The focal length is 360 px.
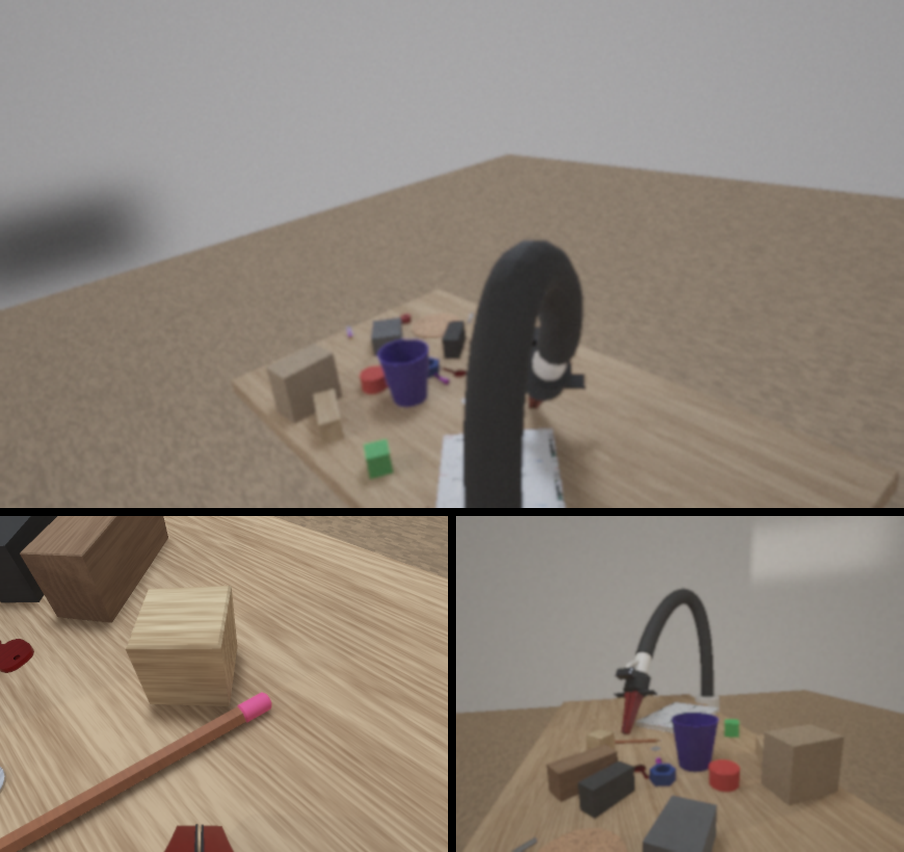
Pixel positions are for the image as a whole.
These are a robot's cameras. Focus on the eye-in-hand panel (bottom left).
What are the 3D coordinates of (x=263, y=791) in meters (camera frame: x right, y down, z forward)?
(0.016, 0.043, 0.140)

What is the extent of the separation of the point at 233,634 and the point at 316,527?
7.060ft

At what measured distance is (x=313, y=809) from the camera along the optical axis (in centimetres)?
13.3

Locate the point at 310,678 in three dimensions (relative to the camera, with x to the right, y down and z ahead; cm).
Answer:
(4.1, -0.2, 17.4)

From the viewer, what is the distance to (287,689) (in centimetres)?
17.2

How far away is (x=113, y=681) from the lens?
18.7 centimetres

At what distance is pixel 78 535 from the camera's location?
0.200 m

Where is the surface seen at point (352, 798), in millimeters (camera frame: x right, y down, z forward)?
(48, 43, 135)

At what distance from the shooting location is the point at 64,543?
0.642ft

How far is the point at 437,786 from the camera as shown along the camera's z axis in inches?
5.31

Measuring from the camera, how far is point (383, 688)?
0.546ft

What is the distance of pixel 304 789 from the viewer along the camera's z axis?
13.8cm

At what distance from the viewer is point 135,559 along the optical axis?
0.236m
